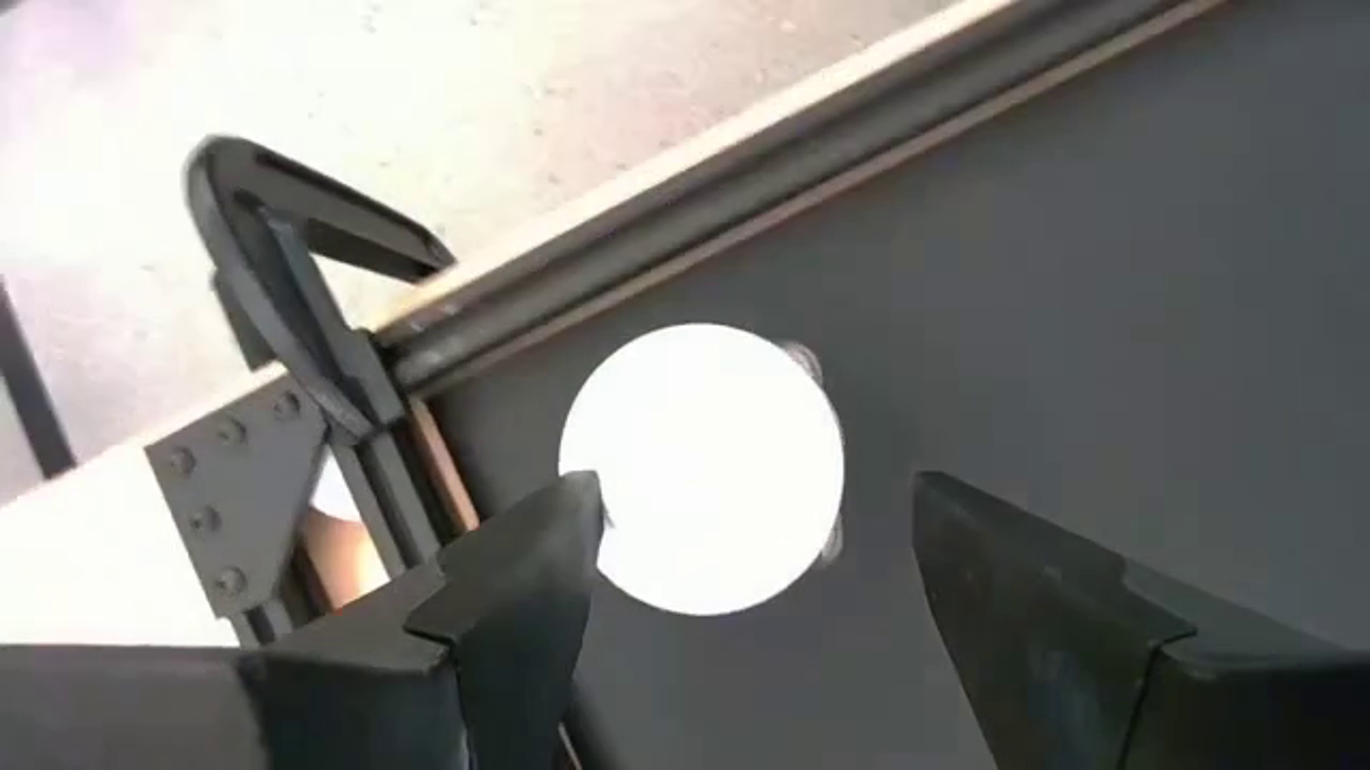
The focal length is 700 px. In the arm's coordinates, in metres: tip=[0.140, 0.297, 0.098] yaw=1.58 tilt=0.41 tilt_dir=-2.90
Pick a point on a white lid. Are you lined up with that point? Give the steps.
White lid: pixel (703, 465)
Going straight down, the gripper lands at: (754, 513)
Error right in the image ≈ -0.008 m
Error up in the image ≈ 0.007 m
Image right, in the arm's axes = (cos(yaw), sin(yaw)) = (cos(1.58), sin(1.58)) = (-0.009, 1.000)
Image up, in the arm's axes = (-sin(yaw), cos(yaw)) = (-1.000, -0.009)
Move = error right × image right + error up × image up = -0.008 × (-0.009, 1.000) + 0.007 × (-1.000, -0.009) = (-0.007, -0.008) m
Target = tip + move = (0.140, 0.297) + (-0.007, -0.008) = (0.133, 0.289) m
Distance to move = √((-0.007)² + (-0.008)²) = 0.011 m
Lined up (within 0.02 m)? 0.011 < 0.02, so yes
